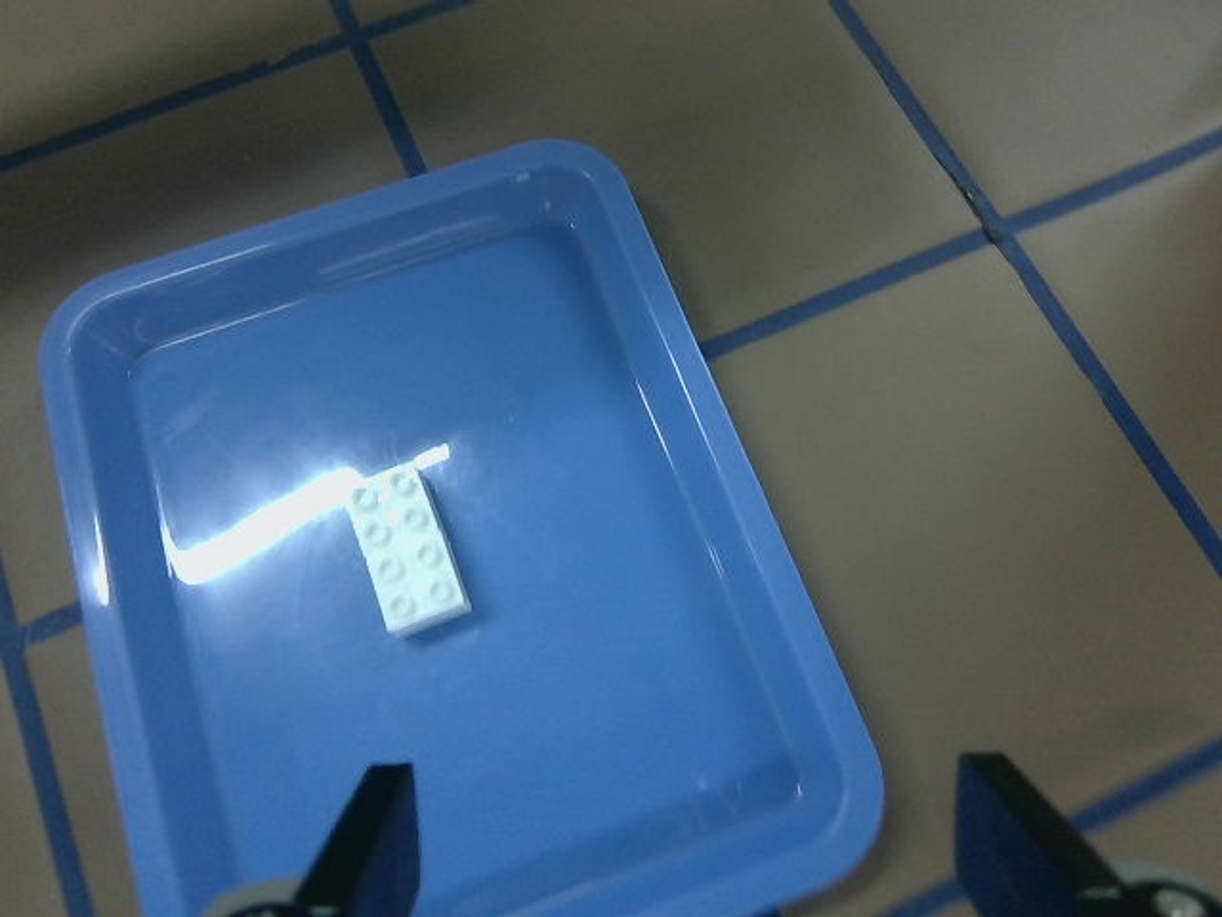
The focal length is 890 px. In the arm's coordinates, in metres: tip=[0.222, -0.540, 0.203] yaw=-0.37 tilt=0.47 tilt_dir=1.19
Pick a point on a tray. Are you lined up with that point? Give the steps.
Tray: pixel (634, 736)
Going straight down, the gripper lands at: (648, 784)
Error right in the image ≈ -0.005 m
Error up in the image ≈ 0.018 m
Image right, in the arm's axes = (cos(yaw), sin(yaw)) = (cos(-0.37), sin(-0.37)) = (0.932, -0.362)
Image up, in the arm's axes = (-sin(yaw), cos(yaw)) = (0.362, 0.932)
Move = error right × image right + error up × image up = -0.005 × (0.932, -0.362) + 0.018 × (0.362, 0.932) = (0.002, 0.019) m
New position = tip + move = (0.222, -0.540) + (0.002, 0.019) = (0.224, -0.521) m
Distance to move = √(0.002² + 0.019²) = 0.019 m
Lined up (within 0.02 m)? 0.019 < 0.02, so yes
